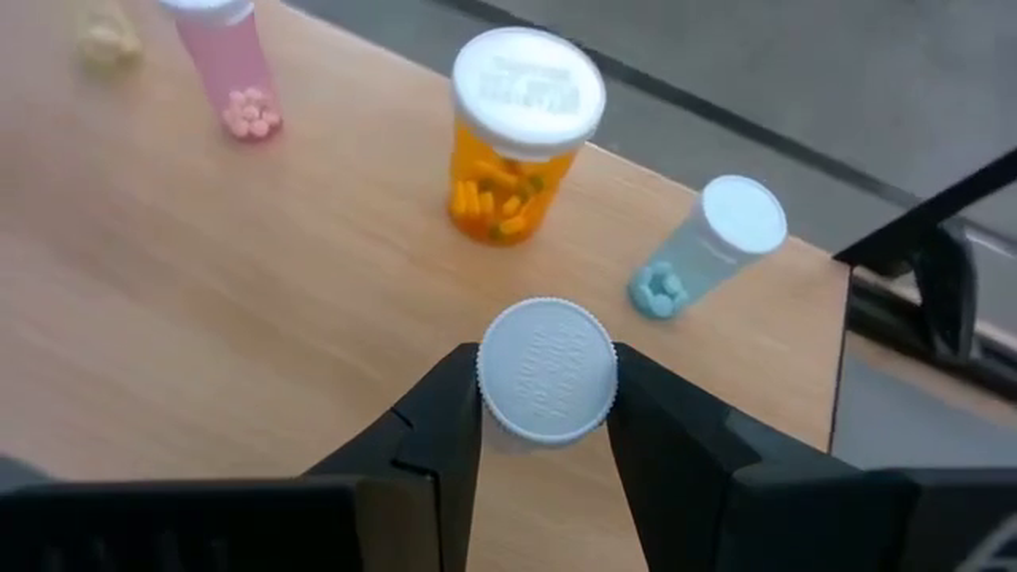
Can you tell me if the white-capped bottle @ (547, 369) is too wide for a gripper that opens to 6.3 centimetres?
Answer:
No
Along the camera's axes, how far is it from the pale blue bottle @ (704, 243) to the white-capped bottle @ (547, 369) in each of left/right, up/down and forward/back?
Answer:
5 centimetres left, 3 centimetres down, 6 centimetres back
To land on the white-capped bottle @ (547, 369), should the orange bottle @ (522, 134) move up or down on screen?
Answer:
Down
